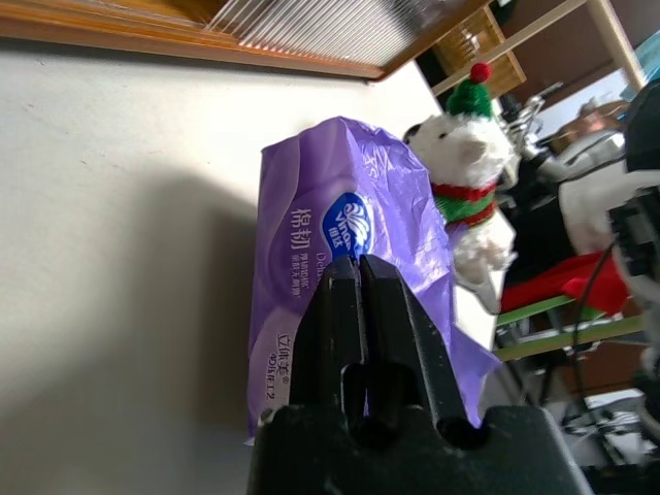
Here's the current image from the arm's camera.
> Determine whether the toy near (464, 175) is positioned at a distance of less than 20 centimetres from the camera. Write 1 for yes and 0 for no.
0
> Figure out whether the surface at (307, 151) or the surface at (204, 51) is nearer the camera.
surface at (307, 151)
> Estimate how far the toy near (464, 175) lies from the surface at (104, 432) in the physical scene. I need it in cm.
28.1
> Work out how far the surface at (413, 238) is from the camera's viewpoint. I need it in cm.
15.9
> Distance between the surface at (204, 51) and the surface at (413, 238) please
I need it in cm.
13.8
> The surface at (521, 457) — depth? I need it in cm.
5.5
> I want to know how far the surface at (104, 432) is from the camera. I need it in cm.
11.3
